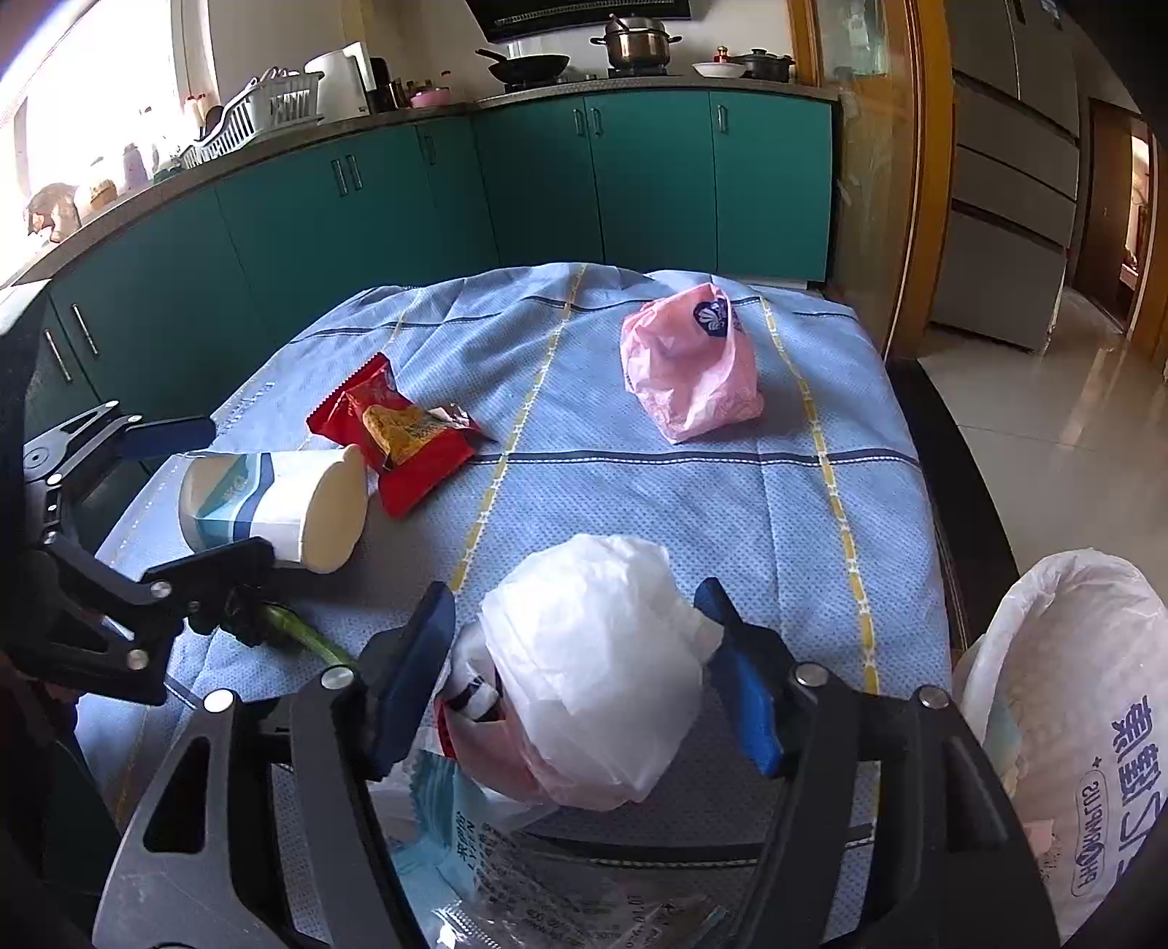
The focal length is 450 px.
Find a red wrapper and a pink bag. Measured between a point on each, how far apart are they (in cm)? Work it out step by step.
Red wrapper: pixel (395, 439), depth ≈ 20.6 cm
Pink bag: pixel (687, 366), depth ≈ 19.8 cm
Offset in the image plane ≈ 14.3 cm
Depth offset = 20.6 - 19.8 = 0.8 cm
Distance = √(offset in the image plane² + depth offset²) = √(14.3² + 0.8²) = 14.3 cm
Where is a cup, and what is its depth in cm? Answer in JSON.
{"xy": [278, 504], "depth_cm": 14.4}
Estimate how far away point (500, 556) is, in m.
0.179
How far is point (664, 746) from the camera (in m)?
0.079
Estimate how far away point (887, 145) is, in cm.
69.7
